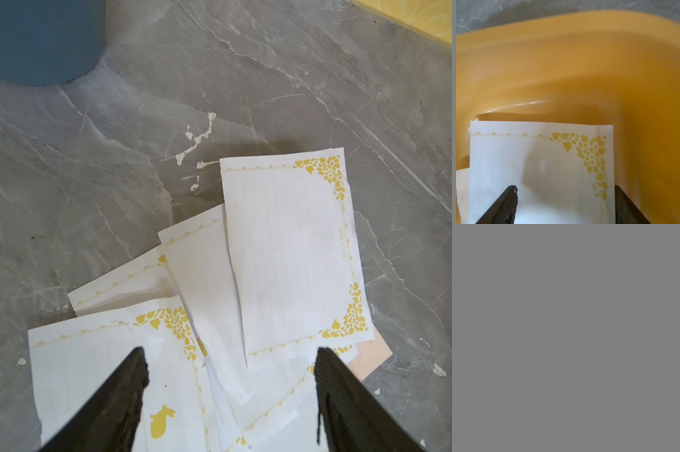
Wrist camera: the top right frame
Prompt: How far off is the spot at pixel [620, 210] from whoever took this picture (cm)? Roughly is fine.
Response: 8cm

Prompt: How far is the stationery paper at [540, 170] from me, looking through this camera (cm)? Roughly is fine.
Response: 10cm

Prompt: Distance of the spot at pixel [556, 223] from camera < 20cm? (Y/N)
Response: Y

